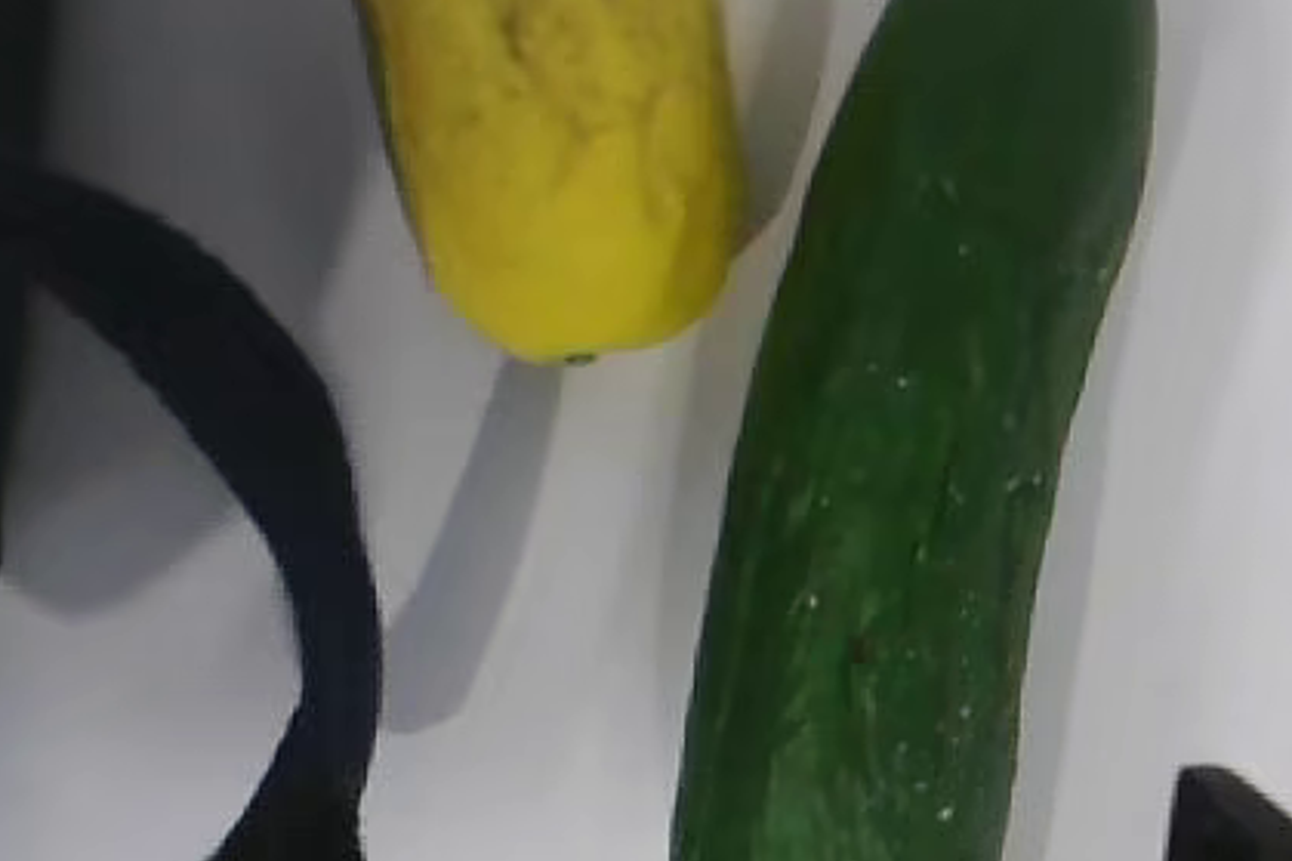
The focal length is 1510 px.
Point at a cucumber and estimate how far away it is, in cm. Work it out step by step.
Location: (901, 587)
Endpoints: (722, 527), (1033, 591)
Apparent size = sqrt((1033 - 722)^2 + (591 - 527)^2) = 318 px
True size: about 3.9 cm
Distance = focal length * true size / apparent size = 1510 * 3.9 / 318 = 18.5 cm
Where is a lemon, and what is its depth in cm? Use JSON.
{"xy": [550, 106], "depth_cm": 18.1}
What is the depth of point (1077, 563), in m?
0.21
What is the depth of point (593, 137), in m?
0.18
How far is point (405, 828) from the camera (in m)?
0.25
